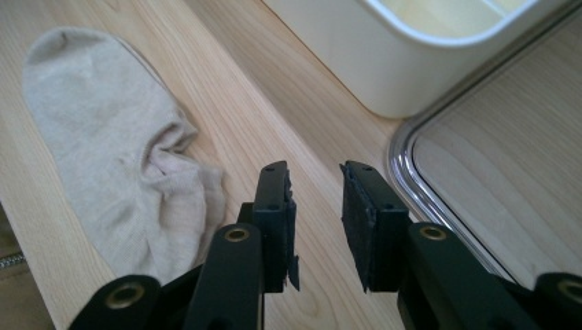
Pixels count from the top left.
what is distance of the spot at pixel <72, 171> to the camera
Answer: 0.186 metres
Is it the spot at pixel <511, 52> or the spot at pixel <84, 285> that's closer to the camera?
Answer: the spot at pixel <84, 285>
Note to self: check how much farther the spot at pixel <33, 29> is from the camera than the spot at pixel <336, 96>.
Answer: 0.031 metres
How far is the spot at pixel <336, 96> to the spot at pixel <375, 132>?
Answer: 0.034 metres
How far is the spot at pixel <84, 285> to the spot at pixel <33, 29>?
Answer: 0.193 metres
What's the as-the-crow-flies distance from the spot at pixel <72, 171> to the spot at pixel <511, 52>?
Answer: 0.291 metres
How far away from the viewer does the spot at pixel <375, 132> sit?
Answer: 0.183 metres
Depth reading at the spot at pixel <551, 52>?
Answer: 0.193 metres
